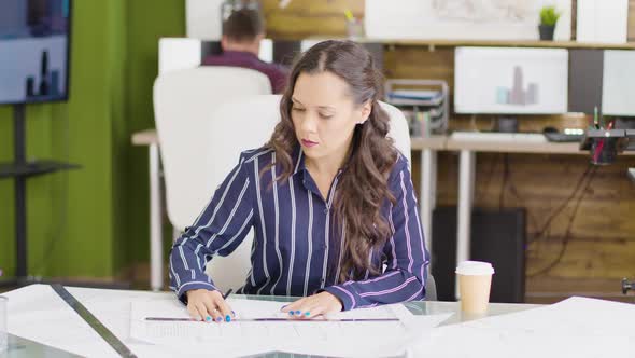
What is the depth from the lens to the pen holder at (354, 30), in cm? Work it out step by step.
Edge pixels: (355, 18), (355, 40)
True size parallel to the image plane ≈ 9.9 cm
Size in the image = 40 - 18 = 22 px
Focal length ≈ 1030 px
Depth = focal length * true size / size in the image = 1030 * 9.9 / 22 = 463.5 cm
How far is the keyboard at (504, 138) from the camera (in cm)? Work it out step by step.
Edge pixels: (450, 136), (545, 138)
True size parallel to the image plane ≈ 38.6 cm
Size in the image = sqrt((545 - 450)^2 + (138 - 136)^2) = 95 px
Depth = focal length * true size / size in the image = 1030 * 38.6 / 95 = 418.5 cm
